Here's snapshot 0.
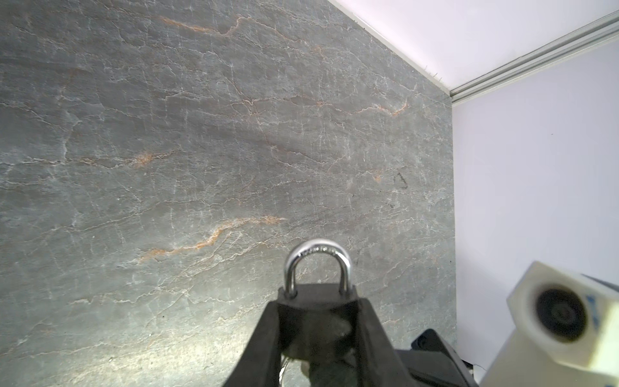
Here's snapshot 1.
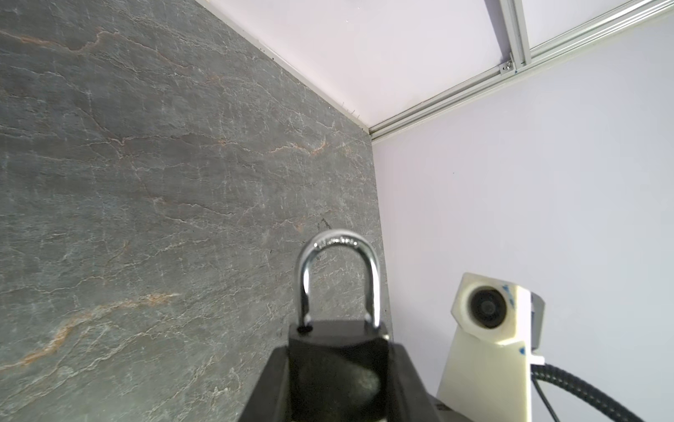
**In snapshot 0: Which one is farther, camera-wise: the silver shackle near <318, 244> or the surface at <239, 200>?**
the surface at <239, 200>

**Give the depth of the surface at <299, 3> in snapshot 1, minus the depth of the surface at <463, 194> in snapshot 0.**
-128 mm

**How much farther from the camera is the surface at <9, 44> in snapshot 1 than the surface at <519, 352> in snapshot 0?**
143 mm

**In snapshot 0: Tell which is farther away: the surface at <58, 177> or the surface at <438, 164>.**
the surface at <438, 164>

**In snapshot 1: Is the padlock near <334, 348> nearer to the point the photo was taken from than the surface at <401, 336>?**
yes

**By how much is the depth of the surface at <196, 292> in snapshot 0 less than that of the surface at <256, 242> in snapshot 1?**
156 mm

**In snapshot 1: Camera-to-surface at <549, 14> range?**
around 534 mm

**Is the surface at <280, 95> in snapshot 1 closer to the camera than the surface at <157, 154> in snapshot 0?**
no

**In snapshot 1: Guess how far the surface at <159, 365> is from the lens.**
around 288 mm

